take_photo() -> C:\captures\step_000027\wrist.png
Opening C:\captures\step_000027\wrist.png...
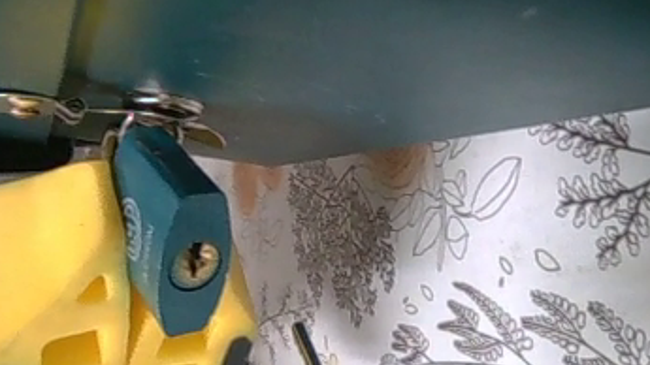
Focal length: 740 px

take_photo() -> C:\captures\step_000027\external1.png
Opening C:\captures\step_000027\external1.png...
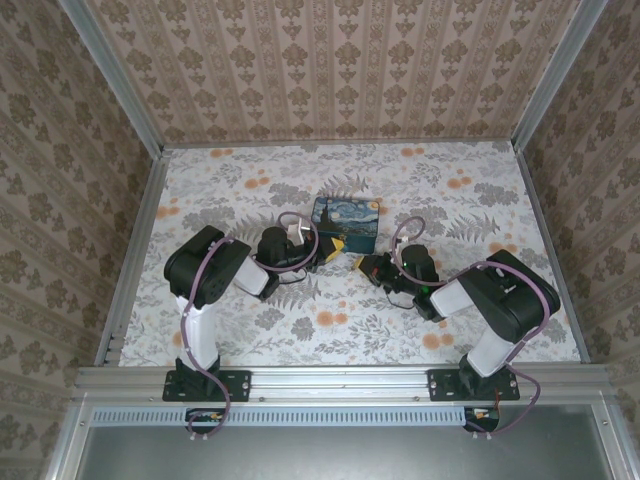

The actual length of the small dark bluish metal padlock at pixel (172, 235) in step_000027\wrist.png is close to 3.2 centimeters.
